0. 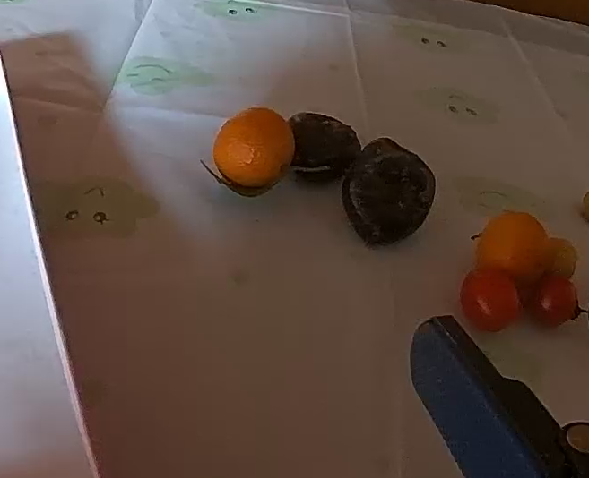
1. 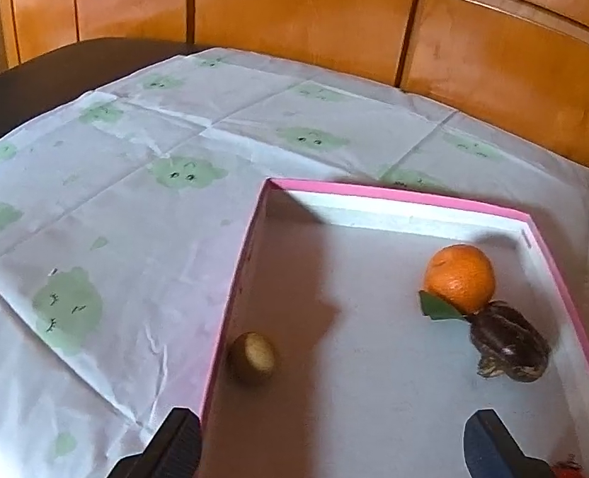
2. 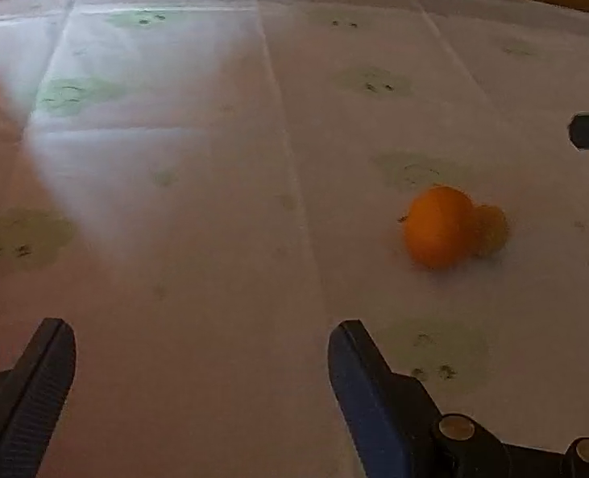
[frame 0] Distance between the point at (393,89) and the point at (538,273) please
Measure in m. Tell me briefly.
Around 0.180 meters, point to point.
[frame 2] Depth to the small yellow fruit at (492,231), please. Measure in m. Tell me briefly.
Roughly 0.244 meters.
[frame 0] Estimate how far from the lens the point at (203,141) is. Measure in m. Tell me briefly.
Close to 0.303 meters.
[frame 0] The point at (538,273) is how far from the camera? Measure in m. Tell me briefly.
The depth is 0.257 meters.
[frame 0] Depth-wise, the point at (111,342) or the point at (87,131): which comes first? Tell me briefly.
The point at (111,342).
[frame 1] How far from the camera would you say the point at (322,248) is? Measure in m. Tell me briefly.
The camera is 0.272 meters from the point at (322,248).
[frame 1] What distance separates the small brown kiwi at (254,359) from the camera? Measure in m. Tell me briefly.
0.182 meters, roughly.
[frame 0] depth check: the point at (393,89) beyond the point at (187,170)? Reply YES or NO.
YES
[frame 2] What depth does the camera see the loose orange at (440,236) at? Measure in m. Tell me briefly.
The camera is 0.226 meters from the loose orange at (440,236).
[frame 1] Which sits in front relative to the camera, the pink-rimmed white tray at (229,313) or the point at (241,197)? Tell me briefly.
The pink-rimmed white tray at (229,313).
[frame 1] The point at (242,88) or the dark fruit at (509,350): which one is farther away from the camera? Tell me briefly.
The point at (242,88) is further.
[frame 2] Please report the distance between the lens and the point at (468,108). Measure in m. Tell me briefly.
I'd say 0.346 meters.
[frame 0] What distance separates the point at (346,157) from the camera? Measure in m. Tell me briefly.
That's 0.292 meters.
